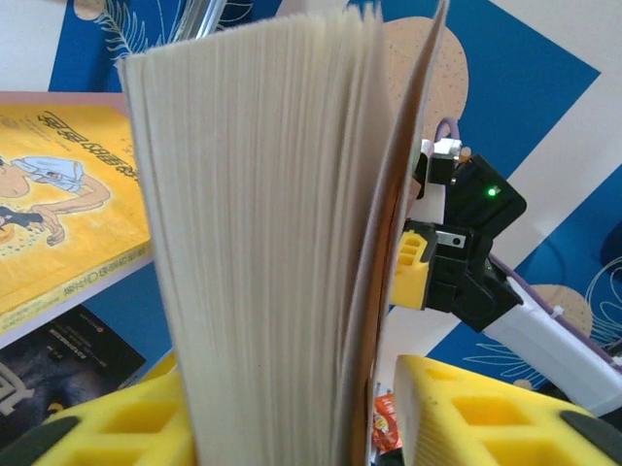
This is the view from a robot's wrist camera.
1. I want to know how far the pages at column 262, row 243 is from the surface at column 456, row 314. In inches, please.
About 14.6 in, straight-line.
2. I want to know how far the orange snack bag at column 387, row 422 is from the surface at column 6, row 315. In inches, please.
About 30.0 in, straight-line.
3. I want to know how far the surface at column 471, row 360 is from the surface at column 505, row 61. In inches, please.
About 23.1 in, straight-line.
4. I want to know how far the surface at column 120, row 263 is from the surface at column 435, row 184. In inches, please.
About 9.0 in, straight-line.
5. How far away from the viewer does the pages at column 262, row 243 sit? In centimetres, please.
About 5.8 cm from the camera.
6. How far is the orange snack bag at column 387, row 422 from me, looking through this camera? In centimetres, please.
The camera is 77.3 cm from the orange snack bag at column 387, row 422.
